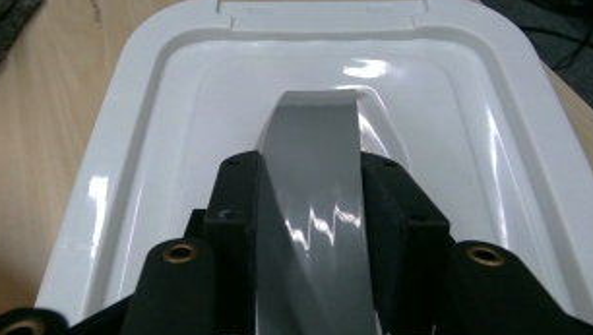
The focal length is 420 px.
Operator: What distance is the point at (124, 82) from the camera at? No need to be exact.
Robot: About 16 cm
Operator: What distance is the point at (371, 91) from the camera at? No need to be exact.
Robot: About 17 cm
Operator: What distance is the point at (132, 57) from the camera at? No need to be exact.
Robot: About 16 cm
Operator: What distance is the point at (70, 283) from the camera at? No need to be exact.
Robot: About 10 cm
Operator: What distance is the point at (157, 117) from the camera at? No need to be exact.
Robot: About 16 cm
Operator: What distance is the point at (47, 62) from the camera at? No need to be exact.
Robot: About 34 cm
